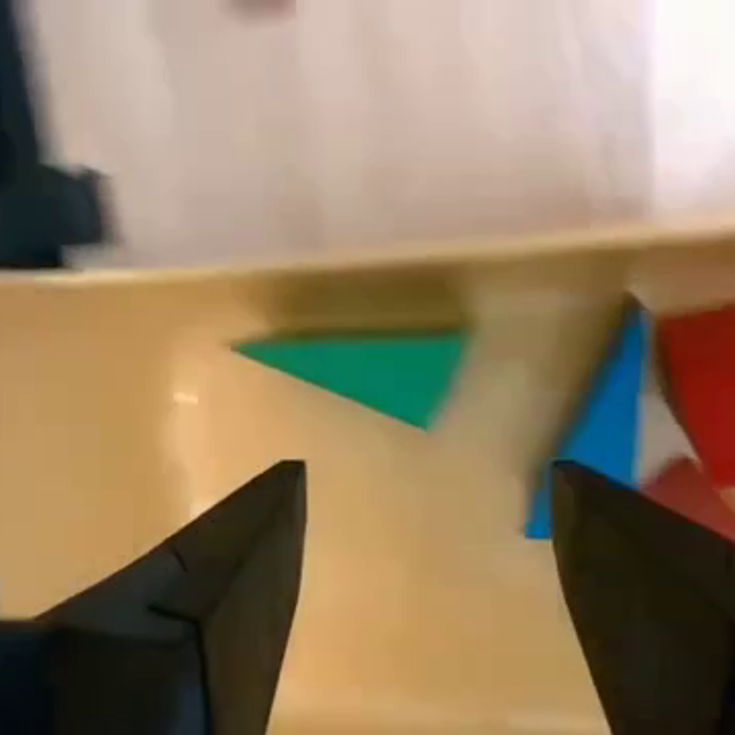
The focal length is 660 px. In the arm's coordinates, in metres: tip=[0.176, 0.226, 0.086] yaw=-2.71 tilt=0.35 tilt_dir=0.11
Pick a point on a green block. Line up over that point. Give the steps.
Green block: at (390, 370)
Going straight down, the gripper lands at: (506, 363)
Offset right in the picture ≈ -0.026 m
Offset up in the picture ≈ 0.002 m
Picture right, in the arm's axes = (cos(yaw), sin(yaw)) = (cos(-2.71), sin(-2.71)) = (-0.908, -0.418)
Picture up, in the arm's axes = (-sin(yaw), cos(yaw)) = (0.418, -0.908)
Move = offset right * picture right + offset up * picture up = -0.026 * (-0.908, -0.418) + 0.002 * (0.418, -0.908) = (0.024, 0.009) m
Goal = tip + move = (0.176, 0.226) + (0.024, 0.009) = (0.200, 0.235) m
Distance to move = sqrt(0.024^2 + 0.009^2) = 0.026 m
Lined up before the move (within 0.02 m)? 0.026 >= 0.02, so no
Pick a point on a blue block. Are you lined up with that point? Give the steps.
Blue block: at (599, 446)
Going straight down, the gripper lands at: (506, 363)
Offset right in the picture ≈ 0.027 m
Offset up in the picture ≈ -0.017 m
Picture right, in the arm's axes = (cos(yaw), sin(yaw)) = (cos(-2.71), sin(-2.71)) = (-0.908, -0.418)
Picture up, in the arm's axes = (-sin(yaw), cos(yaw)) = (0.418, -0.908)
Move = offset right * picture right + offset up * picture up = 0.027 * (-0.908, -0.418) + (-0.017) * (0.418, -0.908) = (-0.032, 0.004) m
Goal = tip + move = (0.176, 0.226) + (-0.032, 0.004) = (0.144, 0.230) m
Distance to move = sqrt((-0.032)^2 + 0.004^2) = 0.032 m
Lined up (within 0.02 m)? 0.032 >= 0.02, so no
